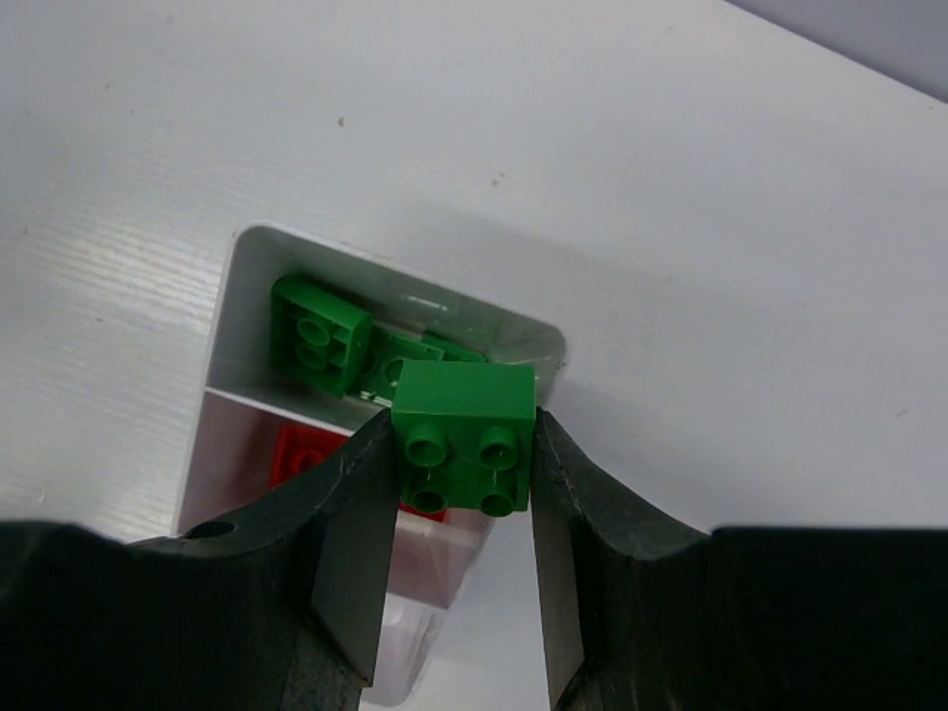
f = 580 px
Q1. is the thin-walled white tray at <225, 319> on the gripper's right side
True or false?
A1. false

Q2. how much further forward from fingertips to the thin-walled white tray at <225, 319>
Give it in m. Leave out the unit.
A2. 0.028

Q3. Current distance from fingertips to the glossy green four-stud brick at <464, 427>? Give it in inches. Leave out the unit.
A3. 0.8

